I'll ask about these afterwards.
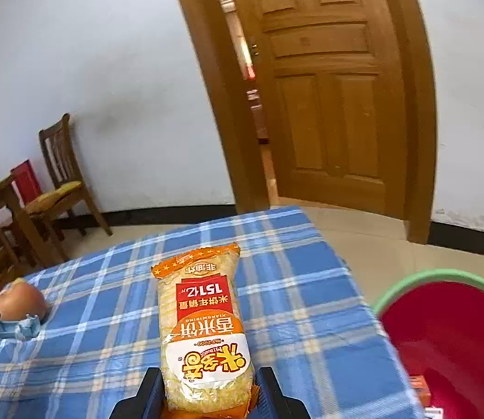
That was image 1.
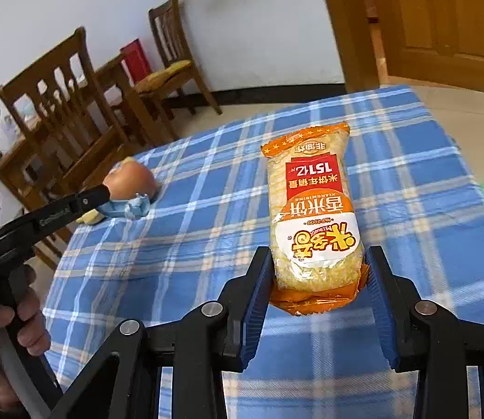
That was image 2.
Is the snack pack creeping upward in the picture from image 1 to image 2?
Yes.
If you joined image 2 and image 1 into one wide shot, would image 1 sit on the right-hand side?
Yes.
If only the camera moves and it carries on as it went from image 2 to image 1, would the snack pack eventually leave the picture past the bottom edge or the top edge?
The bottom edge.
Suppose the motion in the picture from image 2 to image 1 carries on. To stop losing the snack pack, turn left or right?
Left.
